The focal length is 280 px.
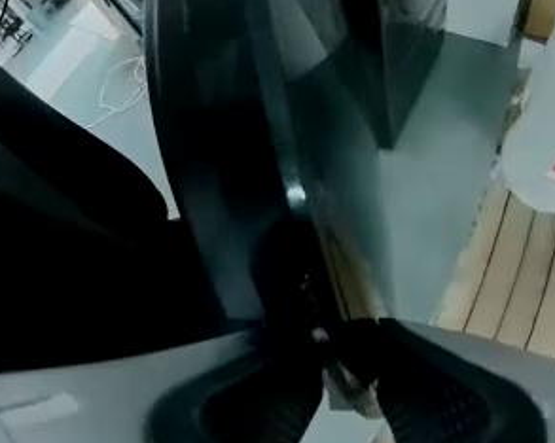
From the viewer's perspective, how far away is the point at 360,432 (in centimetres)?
57.5

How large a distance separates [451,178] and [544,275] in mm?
372

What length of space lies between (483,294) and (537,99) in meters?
0.492

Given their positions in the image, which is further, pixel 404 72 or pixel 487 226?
pixel 487 226

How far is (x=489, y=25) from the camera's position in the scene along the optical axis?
0.620 meters

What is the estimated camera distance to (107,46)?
1.579m

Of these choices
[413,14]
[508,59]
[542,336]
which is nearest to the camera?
[413,14]

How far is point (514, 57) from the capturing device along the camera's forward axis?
628 millimetres

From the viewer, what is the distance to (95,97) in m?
1.391

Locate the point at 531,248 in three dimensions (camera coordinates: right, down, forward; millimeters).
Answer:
(656, 96, 570)

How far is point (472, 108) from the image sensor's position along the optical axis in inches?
25.41

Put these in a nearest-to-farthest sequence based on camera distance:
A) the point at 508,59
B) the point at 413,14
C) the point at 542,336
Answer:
the point at 413,14 < the point at 542,336 < the point at 508,59

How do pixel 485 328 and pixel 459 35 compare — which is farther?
pixel 459 35

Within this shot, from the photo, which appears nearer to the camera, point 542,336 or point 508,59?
point 542,336

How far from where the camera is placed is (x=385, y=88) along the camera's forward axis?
488mm

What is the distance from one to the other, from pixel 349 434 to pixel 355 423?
0.032m

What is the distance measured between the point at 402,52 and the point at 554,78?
0.320 m

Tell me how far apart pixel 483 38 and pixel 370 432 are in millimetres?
1214

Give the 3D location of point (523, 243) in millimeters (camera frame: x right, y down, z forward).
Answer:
(638, 79, 582)

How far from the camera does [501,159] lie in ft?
2.044

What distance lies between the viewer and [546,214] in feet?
1.870

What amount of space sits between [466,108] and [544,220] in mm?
396

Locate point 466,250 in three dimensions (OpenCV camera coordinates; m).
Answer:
(0.480, 0.089, 0.636)
